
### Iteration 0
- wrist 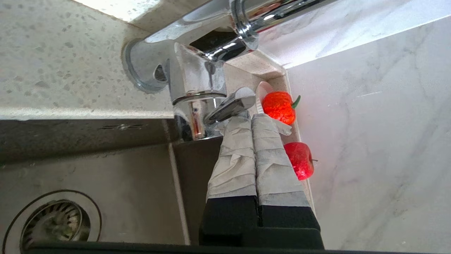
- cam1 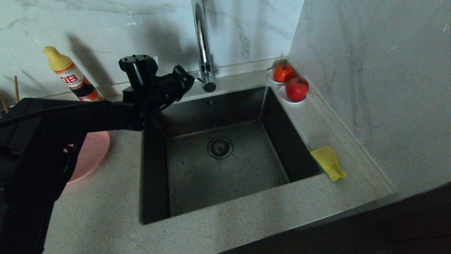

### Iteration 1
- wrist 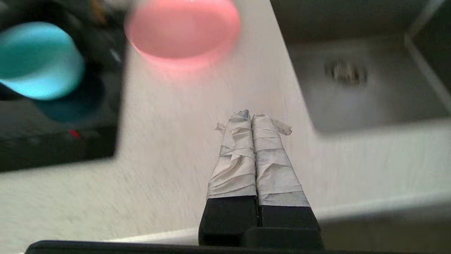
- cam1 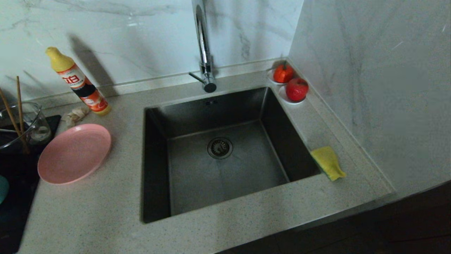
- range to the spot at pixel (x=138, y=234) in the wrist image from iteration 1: 25.9 centimetres
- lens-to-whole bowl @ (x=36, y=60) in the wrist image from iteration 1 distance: 33.8 centimetres
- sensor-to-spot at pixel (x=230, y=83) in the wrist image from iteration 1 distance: 37.1 centimetres
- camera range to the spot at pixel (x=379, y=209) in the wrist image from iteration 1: 27.8 centimetres
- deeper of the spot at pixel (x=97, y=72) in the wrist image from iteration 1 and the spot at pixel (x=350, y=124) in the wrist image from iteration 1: the spot at pixel (x=350, y=124) in the wrist image from iteration 1
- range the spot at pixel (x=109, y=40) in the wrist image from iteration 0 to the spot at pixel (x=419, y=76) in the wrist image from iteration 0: 51.2 centimetres
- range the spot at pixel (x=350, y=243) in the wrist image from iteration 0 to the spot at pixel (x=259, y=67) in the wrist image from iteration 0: 41.2 centimetres
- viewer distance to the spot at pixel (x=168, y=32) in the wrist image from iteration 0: 18.9 centimetres
